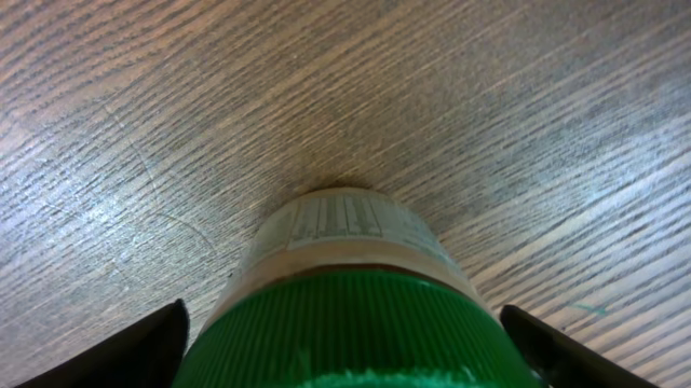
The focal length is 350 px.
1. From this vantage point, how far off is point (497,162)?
0.119 meters
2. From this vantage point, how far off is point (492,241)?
0.126 meters
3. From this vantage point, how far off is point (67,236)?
0.121 meters
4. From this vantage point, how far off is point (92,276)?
0.125 meters
